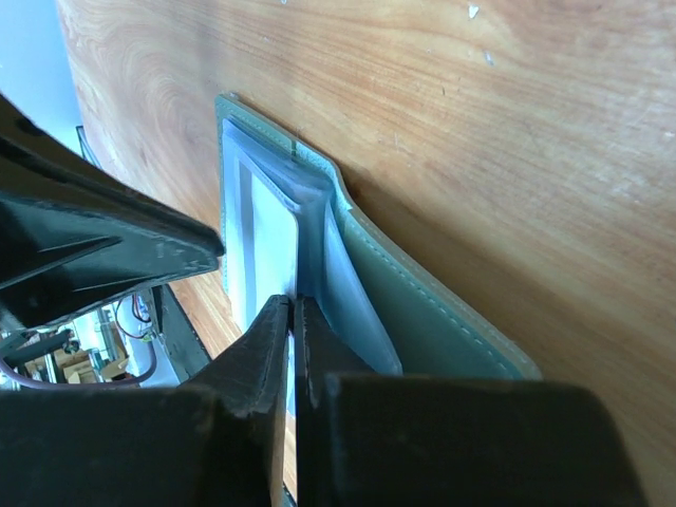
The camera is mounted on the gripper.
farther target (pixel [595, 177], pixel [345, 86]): Pixel [345, 86].
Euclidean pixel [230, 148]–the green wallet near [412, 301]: 0.098 metres.
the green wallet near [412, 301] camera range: 0.114 metres.
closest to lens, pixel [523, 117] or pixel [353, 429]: Pixel [353, 429].
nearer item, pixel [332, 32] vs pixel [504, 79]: Pixel [504, 79].
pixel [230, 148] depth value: 0.172 metres.
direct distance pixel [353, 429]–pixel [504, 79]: 0.073 metres.
